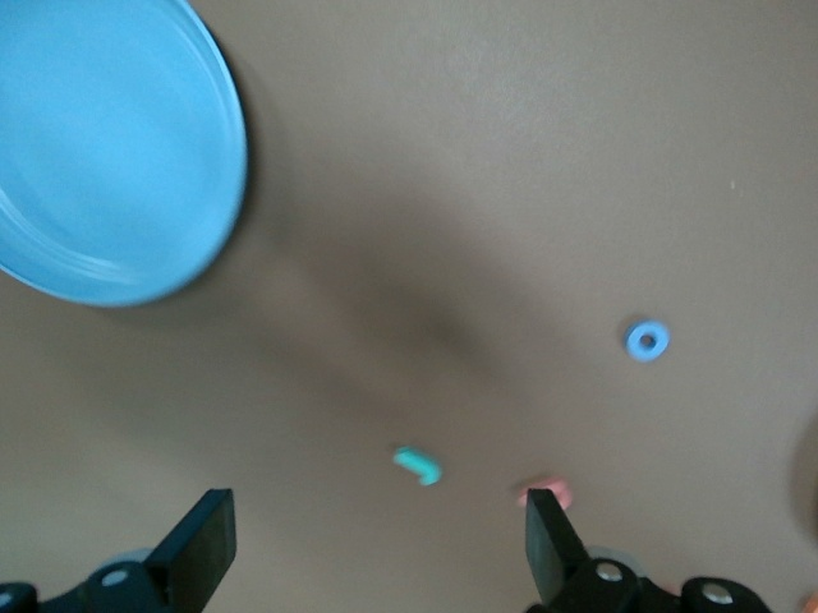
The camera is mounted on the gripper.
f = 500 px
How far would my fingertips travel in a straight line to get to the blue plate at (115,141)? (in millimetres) 271
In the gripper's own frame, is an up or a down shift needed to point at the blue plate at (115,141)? up
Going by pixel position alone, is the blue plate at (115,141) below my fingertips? no
